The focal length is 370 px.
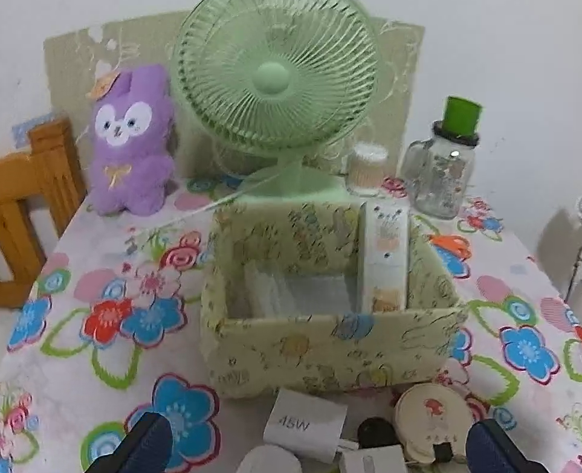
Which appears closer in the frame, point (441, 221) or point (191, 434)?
point (191, 434)

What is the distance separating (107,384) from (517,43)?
0.782 m

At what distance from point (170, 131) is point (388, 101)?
34.8 centimetres

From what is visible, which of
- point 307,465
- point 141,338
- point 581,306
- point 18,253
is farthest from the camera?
point 581,306

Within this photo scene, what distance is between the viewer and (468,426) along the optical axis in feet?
0.848

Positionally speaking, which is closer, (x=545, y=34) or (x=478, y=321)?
(x=478, y=321)

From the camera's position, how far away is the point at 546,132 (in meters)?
0.622

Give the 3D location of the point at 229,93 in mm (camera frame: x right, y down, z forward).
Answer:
(-63, -148, 358)

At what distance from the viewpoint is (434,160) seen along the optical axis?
506 mm

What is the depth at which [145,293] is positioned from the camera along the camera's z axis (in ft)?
1.280

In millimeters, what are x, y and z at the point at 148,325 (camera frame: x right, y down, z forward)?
(-147, 86, 352)

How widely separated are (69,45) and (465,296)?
0.675m

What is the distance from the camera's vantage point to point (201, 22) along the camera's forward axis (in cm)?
32.1

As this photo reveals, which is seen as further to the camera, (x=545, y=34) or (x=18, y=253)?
(x=18, y=253)

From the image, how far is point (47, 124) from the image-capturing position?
1.624 feet

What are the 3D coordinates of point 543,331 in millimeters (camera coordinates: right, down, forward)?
(304, 101, 363)

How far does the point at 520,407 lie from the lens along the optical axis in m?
0.279

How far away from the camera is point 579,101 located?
0.574 m

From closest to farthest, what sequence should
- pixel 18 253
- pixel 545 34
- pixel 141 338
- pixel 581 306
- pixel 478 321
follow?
1. pixel 141 338
2. pixel 478 321
3. pixel 545 34
4. pixel 18 253
5. pixel 581 306

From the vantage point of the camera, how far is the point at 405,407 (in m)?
0.275

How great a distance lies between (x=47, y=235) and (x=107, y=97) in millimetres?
325

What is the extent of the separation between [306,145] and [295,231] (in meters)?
0.110

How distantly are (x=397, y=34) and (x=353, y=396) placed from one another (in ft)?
1.731
